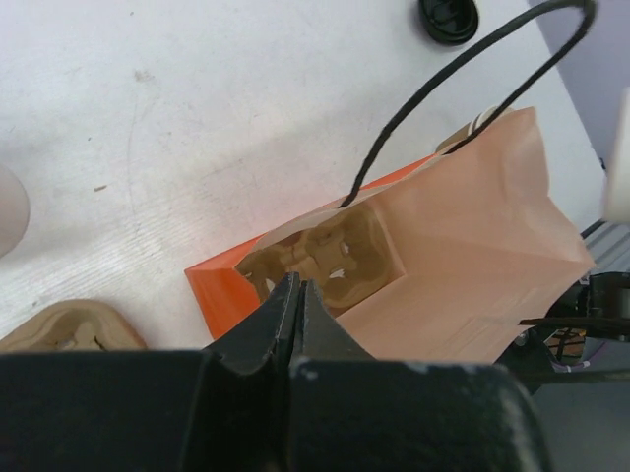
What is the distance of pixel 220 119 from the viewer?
1.430ft

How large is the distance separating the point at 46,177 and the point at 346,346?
0.400 meters

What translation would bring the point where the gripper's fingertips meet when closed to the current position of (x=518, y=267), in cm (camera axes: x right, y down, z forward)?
(14.8, 0.2, 11.8)

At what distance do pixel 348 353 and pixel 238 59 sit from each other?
451mm

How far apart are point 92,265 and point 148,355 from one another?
39.7 cm

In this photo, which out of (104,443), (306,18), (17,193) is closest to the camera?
(104,443)

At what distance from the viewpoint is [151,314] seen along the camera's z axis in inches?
15.34

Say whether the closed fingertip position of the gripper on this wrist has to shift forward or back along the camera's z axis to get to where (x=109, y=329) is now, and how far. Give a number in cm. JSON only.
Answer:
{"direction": "forward", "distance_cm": 17.3}

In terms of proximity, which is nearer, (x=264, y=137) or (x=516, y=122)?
(x=516, y=122)

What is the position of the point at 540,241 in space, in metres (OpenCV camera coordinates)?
(0.150, 0.001, 0.252)

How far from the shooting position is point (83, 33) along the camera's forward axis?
39.6 cm

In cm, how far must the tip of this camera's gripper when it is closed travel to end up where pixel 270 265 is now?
25.4

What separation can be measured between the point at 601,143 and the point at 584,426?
47.9 cm

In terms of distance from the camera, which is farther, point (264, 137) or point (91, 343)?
point (264, 137)

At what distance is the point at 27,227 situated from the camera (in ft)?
1.182

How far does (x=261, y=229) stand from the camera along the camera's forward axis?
0.440 metres

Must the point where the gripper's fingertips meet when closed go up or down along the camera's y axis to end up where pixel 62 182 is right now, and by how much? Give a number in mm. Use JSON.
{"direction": "up", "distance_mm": 74}

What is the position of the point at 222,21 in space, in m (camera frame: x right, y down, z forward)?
(-0.105, -0.257, 0.450)

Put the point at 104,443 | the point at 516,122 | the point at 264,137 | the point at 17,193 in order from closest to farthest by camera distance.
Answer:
the point at 104,443 → the point at 516,122 → the point at 17,193 → the point at 264,137

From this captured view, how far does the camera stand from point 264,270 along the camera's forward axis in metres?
0.400

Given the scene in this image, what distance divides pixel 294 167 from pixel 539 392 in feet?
1.571

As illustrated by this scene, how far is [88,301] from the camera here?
32.0cm

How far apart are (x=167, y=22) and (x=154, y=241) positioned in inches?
9.70

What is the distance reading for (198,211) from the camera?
1.367 feet

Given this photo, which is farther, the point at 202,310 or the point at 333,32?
the point at 333,32

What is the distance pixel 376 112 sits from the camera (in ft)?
1.671

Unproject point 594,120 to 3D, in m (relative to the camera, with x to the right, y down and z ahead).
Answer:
(0.501, -0.214, 0.681)
